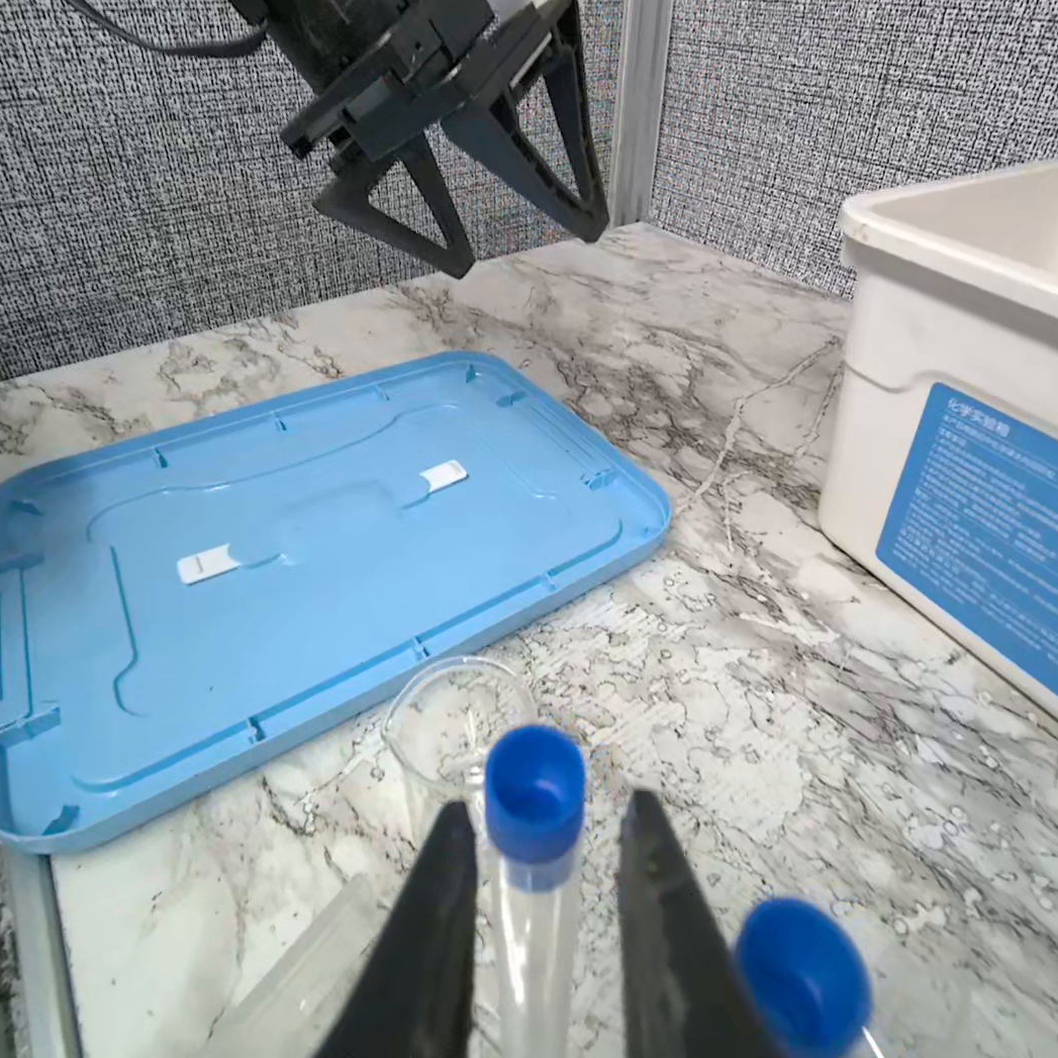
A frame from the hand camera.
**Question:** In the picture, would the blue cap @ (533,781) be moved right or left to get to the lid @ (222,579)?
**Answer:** left

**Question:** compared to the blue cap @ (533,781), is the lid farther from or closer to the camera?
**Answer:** farther

